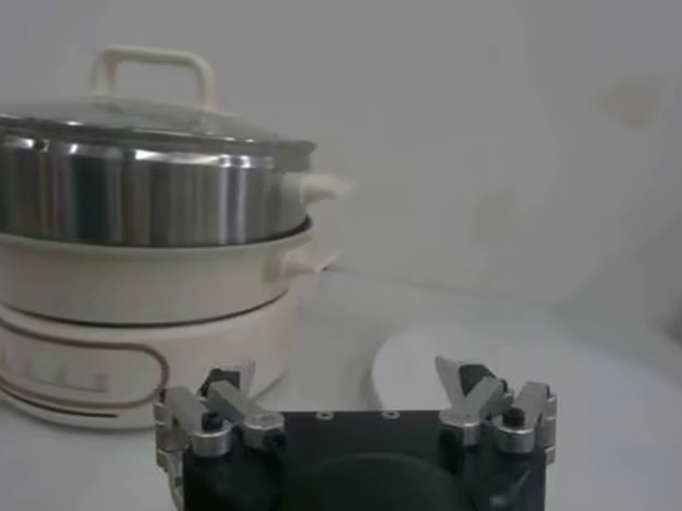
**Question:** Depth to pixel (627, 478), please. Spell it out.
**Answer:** Thirty-five centimetres.

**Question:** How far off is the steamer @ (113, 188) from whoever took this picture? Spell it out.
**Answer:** Twenty-seven centimetres.

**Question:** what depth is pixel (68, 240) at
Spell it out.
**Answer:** Twenty-eight centimetres.

